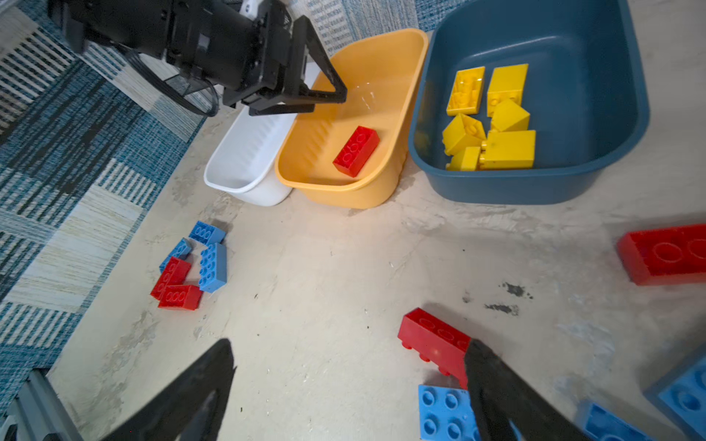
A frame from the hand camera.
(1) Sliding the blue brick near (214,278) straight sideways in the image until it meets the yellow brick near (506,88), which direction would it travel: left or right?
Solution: right
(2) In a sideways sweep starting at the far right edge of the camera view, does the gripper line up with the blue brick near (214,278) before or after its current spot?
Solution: after
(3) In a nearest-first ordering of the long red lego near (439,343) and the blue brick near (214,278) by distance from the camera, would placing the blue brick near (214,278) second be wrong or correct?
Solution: correct
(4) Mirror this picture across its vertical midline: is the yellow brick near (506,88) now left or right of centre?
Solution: left
